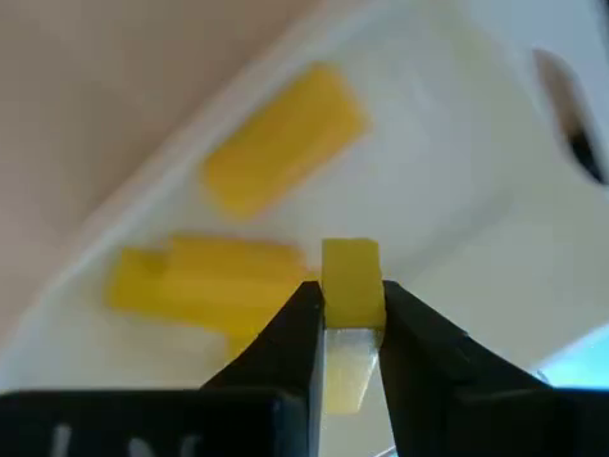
The small yellow rectangular block at pixel (350, 290) lies at a distance from the spot at pixel (375, 69) of about 10.6 cm.
The spot at pixel (289, 362) lies at a distance from the spot at pixel (158, 235) of about 14.2 cm.
The spot at pixel (383, 129) lies at a distance from the spot at pixel (371, 76) of about 2.4 cm.
The spot at pixel (116, 361) lies at a distance from the spot at pixel (291, 207) of about 14.2 cm.
The camera's distance to the small yellow rectangular block at pixel (350, 290) comes out to 9.1 cm.
